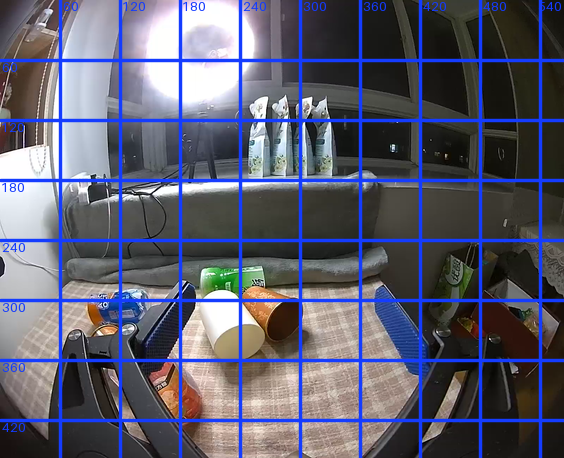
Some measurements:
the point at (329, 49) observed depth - 964 mm
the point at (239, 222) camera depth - 441 mm
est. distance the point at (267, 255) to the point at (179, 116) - 1064 mm
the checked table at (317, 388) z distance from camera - 215 mm
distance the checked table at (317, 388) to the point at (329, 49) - 1471 mm
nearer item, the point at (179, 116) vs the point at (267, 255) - The point at (267, 255)
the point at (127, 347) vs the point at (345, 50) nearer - The point at (127, 347)
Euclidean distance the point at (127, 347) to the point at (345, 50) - 1492 mm
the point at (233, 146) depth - 1158 mm
